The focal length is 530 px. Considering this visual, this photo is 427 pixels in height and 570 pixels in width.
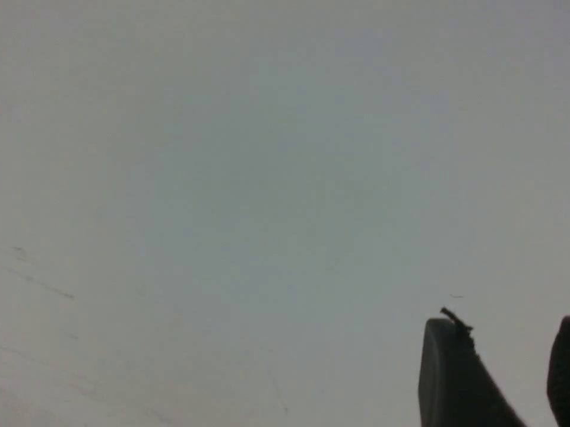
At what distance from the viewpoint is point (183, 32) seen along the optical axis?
39.6 centimetres

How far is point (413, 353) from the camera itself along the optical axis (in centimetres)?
38.7

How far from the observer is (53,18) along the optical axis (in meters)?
0.399

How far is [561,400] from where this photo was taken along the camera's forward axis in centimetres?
11.1

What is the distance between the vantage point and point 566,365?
0.110 metres

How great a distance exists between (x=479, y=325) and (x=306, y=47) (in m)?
0.239

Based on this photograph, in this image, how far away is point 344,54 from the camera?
1.287 feet

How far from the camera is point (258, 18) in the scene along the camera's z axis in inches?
15.53

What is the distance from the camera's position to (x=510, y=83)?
0.388 metres

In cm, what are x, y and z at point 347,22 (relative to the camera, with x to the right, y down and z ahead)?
(4.5, -13.9, 39.3)

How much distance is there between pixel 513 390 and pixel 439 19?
0.904 ft

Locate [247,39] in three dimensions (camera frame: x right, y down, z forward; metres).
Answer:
(-0.027, -0.127, 0.394)

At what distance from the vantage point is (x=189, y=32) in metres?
0.396

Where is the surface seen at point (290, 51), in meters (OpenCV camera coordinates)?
(0.004, -0.119, 0.393)
